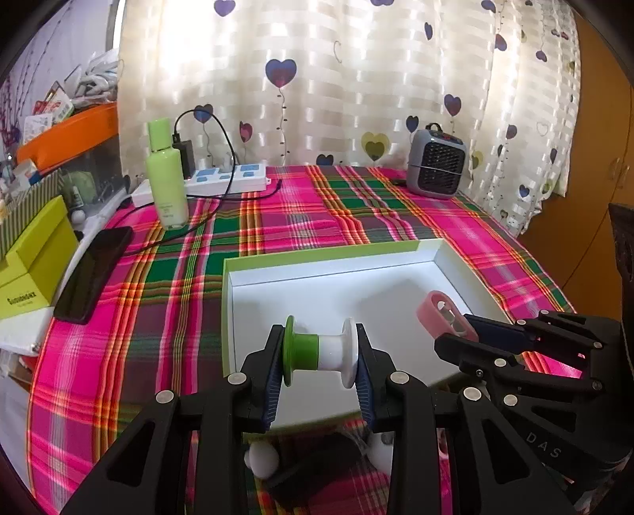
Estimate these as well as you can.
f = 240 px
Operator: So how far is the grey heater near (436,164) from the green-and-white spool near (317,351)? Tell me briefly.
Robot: About 16.5 in.
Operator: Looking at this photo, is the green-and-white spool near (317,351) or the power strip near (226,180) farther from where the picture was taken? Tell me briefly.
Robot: Farther: the power strip
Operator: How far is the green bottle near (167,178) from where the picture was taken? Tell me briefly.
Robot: I'd estimate 9.7 in.
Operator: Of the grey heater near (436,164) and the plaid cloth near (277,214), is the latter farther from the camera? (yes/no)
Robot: No
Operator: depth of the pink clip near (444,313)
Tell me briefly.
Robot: I'd say 5.6 in.
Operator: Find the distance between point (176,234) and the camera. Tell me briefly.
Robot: Estimated at 11.3 in.
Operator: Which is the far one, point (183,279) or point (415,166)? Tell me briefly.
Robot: That's point (415,166).
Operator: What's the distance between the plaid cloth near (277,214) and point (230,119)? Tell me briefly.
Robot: About 11.5 in, straight-line.
